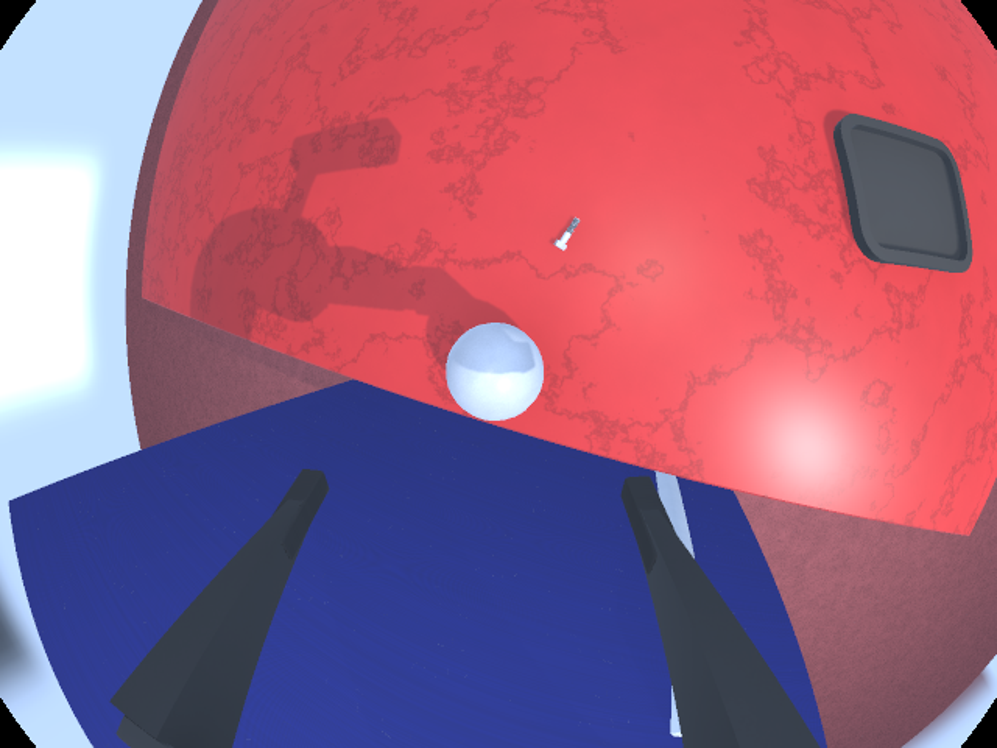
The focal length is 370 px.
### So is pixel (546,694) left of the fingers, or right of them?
Right, as far as I can tell.

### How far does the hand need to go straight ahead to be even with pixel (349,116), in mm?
Roughly 207 millimeters ahead of the tips.

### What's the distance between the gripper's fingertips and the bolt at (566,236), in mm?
Around 149 millimeters to the bolt at (566,236).

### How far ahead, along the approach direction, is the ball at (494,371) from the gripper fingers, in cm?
Something like 7 centimeters.

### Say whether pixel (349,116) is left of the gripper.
Yes.

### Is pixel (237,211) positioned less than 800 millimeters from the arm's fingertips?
Yes.

